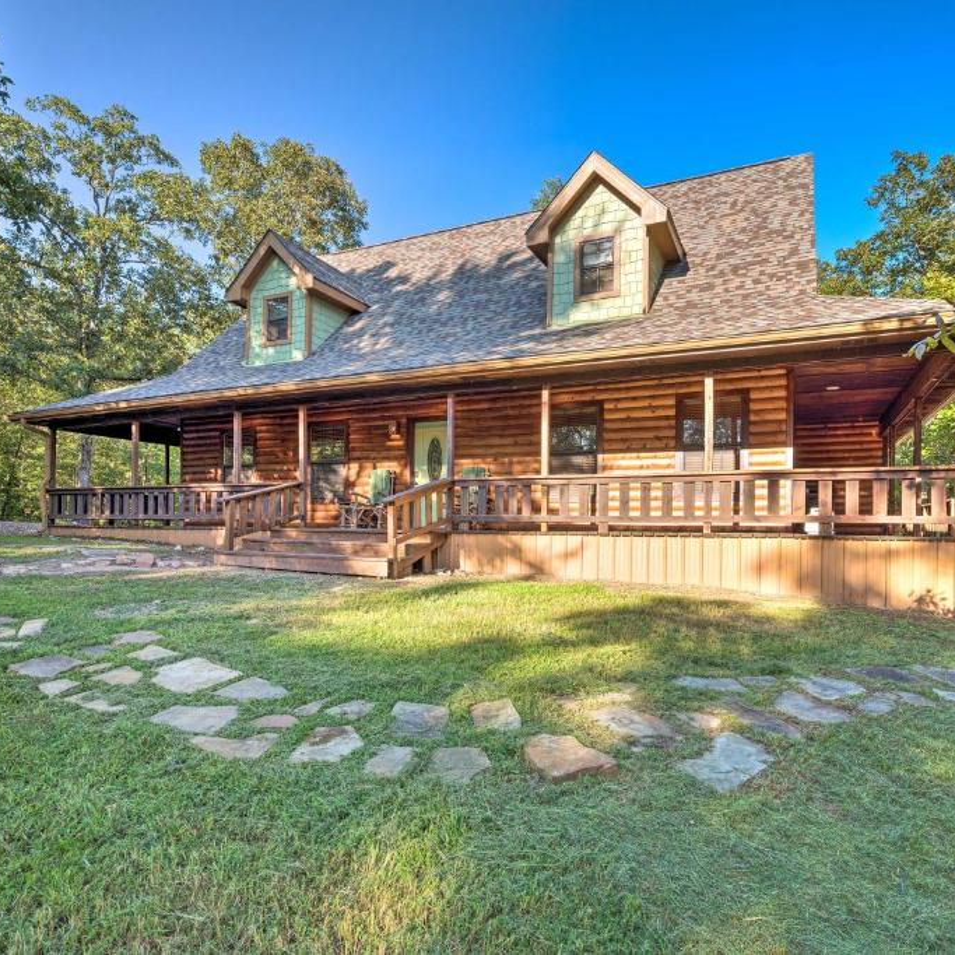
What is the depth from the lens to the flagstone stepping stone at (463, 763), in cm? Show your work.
Opposite edges: (429, 765), (490, 765)
True span across the line of sight ≈ 28.3 cm
Span in pixels = 490 − 429 = 61 px
Focal length ≈ 570 px
Distance from the camera = focal length × true span / span in pixels = 570 × 28.3 / 61 = 264.4 cm
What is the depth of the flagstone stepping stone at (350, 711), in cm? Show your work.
Opposite edges: (326, 714), (373, 702)
True span across the line of sight ≈ 27.4 cm
Span in pixels = √((373 − 326)² + (714 − 702)²) = 49 px
Distance from the camera = focal length × true span / span in pixels = 570 × 27.4 / 49 = 318.7 cm
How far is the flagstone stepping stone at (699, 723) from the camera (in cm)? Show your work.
Opposite edges: (676, 714), (721, 729)
True span across the line of sight ≈ 26.3 cm
Span in pixels = √((721 − 676)² + (729 − 714)²) = 47 px
Distance from the camera = focal length × true span / span in pixels = 570 × 26.3 / 47 = 319.0 cm
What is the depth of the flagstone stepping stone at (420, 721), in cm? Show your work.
Opposite edges: (391, 713), (447, 720)
True span across the line of sight ≈ 31.1 cm
Span in pixels = √((447 − 391)² + (720 − 713)²) = 56 px
Distance from the camera = focal length × true span / span in pixels = 570 × 31.1 / 56 = 316.6 cm
